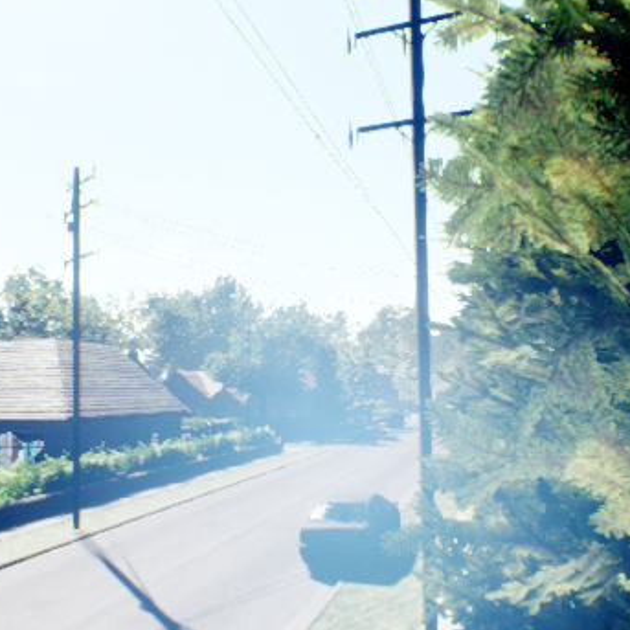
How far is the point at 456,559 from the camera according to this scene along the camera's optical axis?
191 centimetres

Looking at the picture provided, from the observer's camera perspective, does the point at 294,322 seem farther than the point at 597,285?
Yes

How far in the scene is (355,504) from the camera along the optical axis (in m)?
14.9

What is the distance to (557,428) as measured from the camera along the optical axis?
1697mm

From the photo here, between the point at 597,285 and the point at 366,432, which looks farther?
the point at 366,432

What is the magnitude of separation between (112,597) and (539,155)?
1339 cm

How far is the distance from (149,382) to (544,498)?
32.5m

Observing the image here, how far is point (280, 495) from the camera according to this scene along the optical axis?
25.0 meters

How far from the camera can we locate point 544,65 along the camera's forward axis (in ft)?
4.49

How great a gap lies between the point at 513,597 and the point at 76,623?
39.2 feet

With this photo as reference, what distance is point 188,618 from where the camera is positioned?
11111 mm

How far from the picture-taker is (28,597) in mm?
12284

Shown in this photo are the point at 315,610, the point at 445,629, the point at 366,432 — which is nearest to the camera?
the point at 445,629

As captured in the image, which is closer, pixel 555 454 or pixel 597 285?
pixel 597 285

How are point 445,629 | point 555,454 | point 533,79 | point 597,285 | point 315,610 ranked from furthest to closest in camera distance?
1. point 315,610
2. point 445,629
3. point 533,79
4. point 555,454
5. point 597,285

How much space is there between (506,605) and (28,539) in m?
15.7

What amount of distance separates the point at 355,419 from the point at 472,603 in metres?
64.1

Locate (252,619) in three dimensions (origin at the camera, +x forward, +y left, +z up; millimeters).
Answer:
(11033, 1241, -6052)

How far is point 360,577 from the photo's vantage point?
13.3 meters

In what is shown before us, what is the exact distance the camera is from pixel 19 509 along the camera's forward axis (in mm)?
19517

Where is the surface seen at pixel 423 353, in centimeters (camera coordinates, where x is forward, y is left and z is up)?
(983, -179, -70)

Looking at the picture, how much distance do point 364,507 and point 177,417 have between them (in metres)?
23.3

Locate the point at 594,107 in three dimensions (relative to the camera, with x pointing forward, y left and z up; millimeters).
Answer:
(1346, -604, 440)
